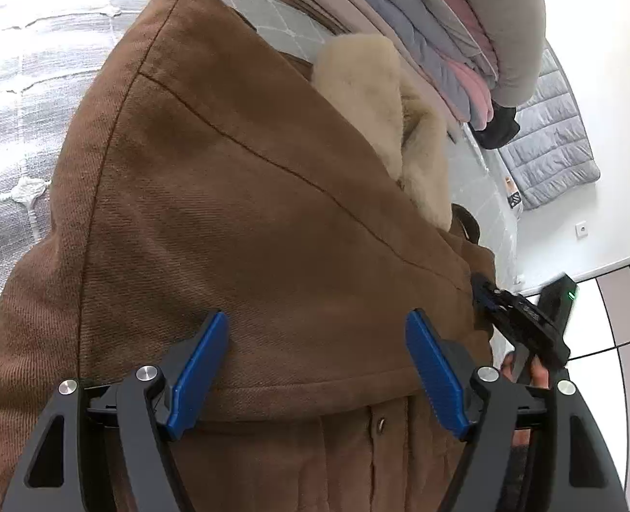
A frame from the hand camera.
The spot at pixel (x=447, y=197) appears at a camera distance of 13.6 in.
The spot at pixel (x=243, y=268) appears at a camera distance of 5.0 in.
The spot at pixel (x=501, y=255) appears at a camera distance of 30.0 in.
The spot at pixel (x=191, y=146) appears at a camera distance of 4.5 in.
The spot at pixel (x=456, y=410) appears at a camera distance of 2.6 in.
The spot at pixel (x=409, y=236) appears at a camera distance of 9.3 in.
